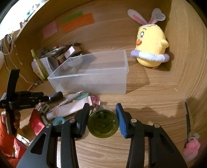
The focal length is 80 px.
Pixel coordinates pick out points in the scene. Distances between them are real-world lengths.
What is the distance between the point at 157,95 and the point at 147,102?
0.044 meters

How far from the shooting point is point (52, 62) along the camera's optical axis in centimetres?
35.2

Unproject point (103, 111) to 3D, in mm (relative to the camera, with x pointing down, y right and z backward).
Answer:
(31, 1, -93)

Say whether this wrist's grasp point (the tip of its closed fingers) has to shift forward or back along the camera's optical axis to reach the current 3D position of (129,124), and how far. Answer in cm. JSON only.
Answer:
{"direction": "back", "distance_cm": 5.9}

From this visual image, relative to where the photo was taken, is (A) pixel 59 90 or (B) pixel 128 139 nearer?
(B) pixel 128 139

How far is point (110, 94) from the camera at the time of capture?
0.227 m

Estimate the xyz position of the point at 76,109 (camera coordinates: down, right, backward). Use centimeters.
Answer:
(5.8, -6.3, -18.7)

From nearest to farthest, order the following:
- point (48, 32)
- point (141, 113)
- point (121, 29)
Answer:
point (141, 113) → point (121, 29) → point (48, 32)

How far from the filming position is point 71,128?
0.065m

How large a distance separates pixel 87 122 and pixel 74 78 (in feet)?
0.494

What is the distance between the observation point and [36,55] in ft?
1.022

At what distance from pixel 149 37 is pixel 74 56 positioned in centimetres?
36.6

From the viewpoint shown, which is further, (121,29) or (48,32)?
(48,32)

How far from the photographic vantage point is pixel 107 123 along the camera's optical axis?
9.2 centimetres

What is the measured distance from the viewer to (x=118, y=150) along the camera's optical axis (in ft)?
0.369

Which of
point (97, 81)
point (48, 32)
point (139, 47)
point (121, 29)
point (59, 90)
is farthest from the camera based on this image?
point (48, 32)

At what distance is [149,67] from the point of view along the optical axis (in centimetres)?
28.3

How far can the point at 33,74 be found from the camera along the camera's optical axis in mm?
420

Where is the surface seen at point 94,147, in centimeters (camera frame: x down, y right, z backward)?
(12.2, -1.5, -12.5)

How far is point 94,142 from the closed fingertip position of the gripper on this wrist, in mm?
81

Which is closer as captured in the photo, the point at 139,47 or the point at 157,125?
the point at 157,125

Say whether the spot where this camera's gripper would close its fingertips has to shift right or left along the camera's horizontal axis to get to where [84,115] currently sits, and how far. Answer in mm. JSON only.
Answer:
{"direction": "left", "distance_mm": 21}

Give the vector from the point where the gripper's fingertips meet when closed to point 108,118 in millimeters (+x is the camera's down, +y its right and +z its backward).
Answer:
(5, 6, 36)

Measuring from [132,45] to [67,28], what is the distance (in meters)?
0.374

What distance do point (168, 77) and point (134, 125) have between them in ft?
0.883

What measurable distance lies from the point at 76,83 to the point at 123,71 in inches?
5.33

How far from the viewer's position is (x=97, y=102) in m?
0.194
